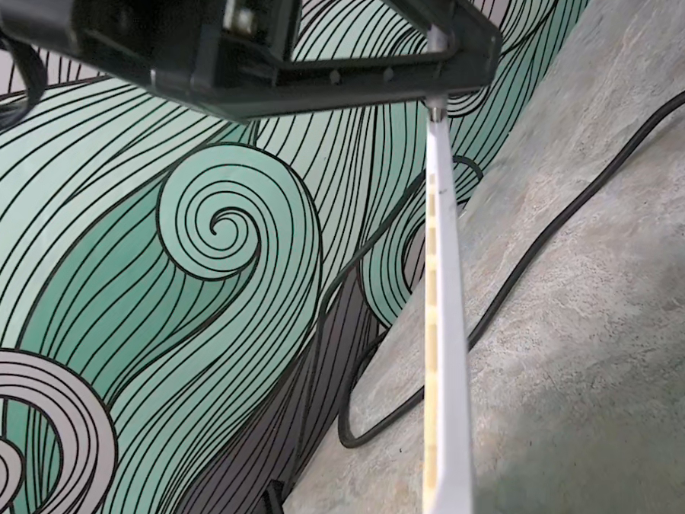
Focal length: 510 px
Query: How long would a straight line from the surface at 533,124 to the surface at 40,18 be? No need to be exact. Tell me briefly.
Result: Roughly 486 mm.
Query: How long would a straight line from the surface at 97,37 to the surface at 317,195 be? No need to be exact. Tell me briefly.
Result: Roughly 443 mm.
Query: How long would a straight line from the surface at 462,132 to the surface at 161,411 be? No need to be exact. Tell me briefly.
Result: Roughly 424 mm.
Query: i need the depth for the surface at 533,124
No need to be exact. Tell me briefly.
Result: The surface at 533,124 sits about 513 mm away.
